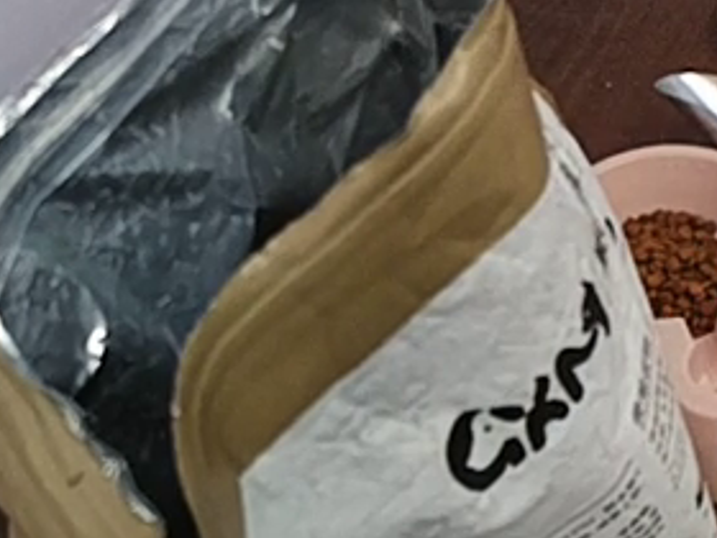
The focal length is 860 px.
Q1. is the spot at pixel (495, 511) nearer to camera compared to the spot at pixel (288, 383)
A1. No.

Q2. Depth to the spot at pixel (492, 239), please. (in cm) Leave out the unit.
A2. 11.9

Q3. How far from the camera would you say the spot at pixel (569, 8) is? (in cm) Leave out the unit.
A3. 71.8

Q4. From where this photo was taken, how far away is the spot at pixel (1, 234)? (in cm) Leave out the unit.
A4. 12.0

